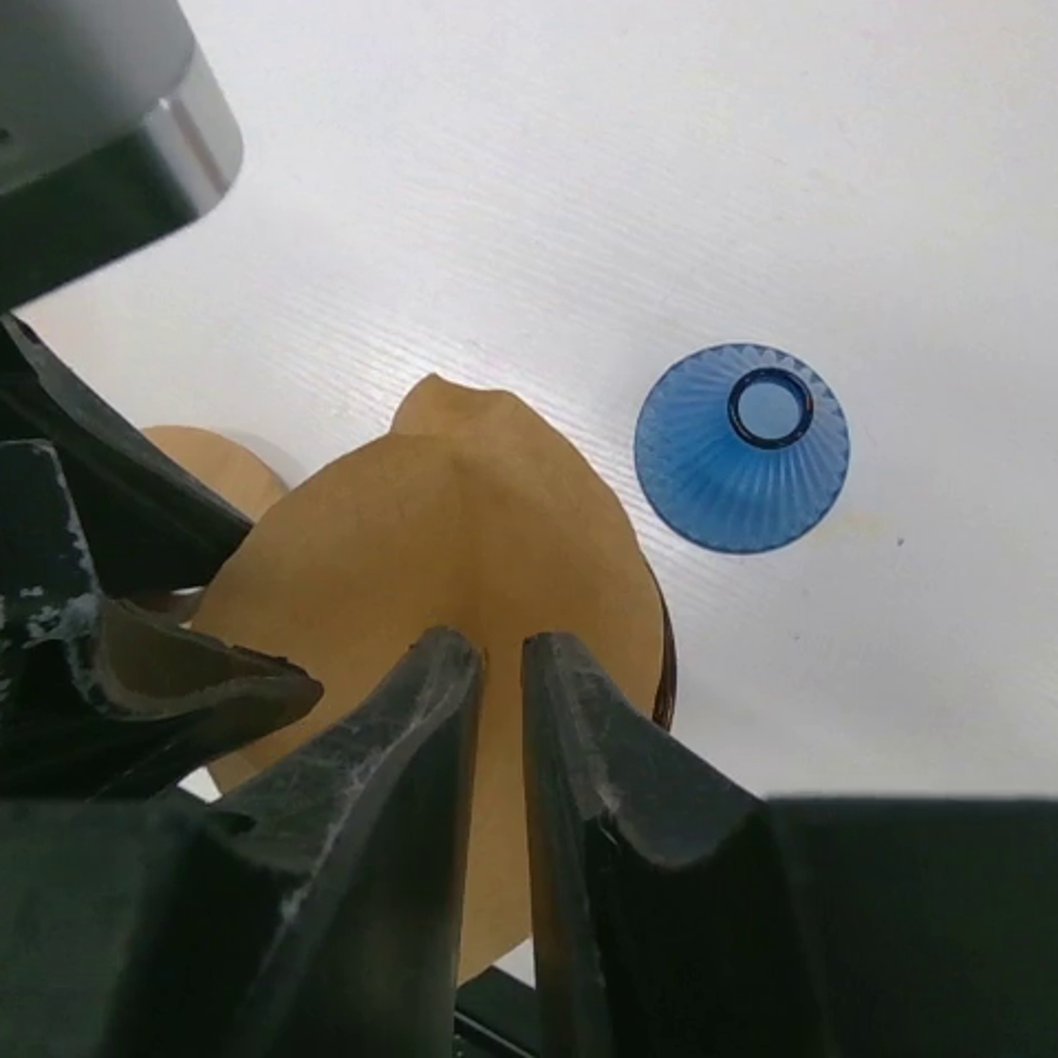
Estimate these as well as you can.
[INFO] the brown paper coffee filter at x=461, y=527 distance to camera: 19.4 centimeters
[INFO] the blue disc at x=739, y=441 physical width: 9.2 centimeters
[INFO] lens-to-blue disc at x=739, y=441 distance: 35.4 centimeters
